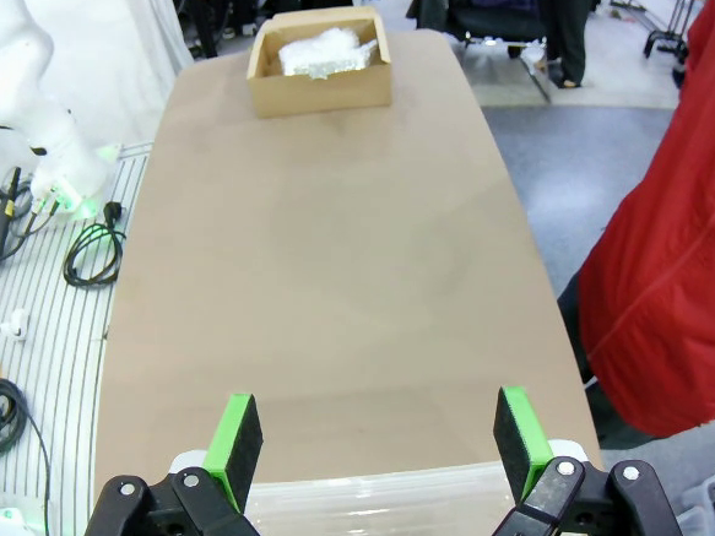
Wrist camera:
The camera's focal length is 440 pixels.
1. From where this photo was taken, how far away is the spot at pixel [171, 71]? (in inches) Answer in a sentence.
In camera coordinates, the spot at pixel [171, 71] has a depth of 75.5 in.
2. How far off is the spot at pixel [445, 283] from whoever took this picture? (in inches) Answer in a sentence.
The estimated depth of the spot at pixel [445, 283] from the camera is 21.7 in.
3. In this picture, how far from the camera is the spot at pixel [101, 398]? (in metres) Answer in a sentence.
The range from the camera to the spot at pixel [101, 398] is 0.497 m.
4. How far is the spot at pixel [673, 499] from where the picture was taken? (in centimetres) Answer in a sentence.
Along the camera's viewing axis, the spot at pixel [673, 499] is 106.4 cm out.
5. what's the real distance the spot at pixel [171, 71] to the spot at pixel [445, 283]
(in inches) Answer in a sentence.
The 3D distance between the spot at pixel [171, 71] and the spot at pixel [445, 283] comes to 77.6 in.
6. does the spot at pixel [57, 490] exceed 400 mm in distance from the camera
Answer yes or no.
Yes
